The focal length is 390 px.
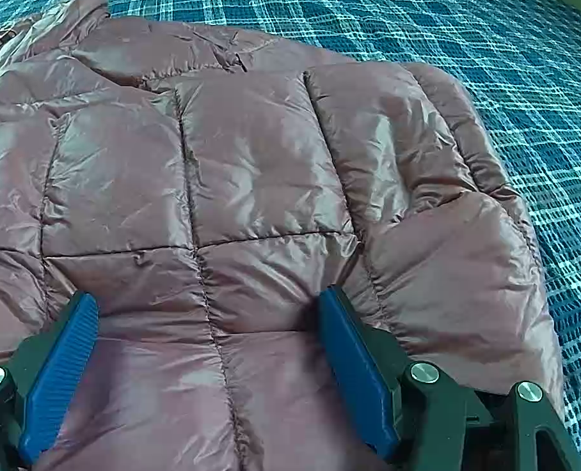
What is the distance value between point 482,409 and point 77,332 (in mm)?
104

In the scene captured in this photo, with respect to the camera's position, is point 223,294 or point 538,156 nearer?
point 223,294

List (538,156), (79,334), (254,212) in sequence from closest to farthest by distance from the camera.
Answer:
(79,334)
(254,212)
(538,156)

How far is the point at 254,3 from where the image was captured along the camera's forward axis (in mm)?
327

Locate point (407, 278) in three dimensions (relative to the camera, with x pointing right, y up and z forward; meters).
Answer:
(0.043, -0.016, 0.140)

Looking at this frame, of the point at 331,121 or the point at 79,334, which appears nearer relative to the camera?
the point at 79,334

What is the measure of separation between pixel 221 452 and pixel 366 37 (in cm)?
31.3

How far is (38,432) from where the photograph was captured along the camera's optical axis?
0.063 meters

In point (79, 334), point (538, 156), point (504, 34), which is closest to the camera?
point (79, 334)

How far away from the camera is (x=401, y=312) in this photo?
0.135 m

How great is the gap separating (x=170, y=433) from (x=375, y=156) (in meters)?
0.132

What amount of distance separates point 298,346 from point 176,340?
0.041 meters

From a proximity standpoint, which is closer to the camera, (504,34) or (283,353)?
(283,353)

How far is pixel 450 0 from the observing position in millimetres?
413

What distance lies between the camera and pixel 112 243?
13.0 centimetres

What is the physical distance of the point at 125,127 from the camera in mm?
164

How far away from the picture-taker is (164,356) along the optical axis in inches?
4.72

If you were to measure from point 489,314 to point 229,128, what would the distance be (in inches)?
5.10

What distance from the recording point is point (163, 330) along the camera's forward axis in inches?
4.93

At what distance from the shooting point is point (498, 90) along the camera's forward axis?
0.920ft

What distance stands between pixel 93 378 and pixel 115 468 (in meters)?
0.032

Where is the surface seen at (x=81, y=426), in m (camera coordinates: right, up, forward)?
(-0.058, -0.059, 0.096)

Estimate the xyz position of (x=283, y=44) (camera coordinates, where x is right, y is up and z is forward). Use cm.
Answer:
(-0.1, 13.0, 24.9)
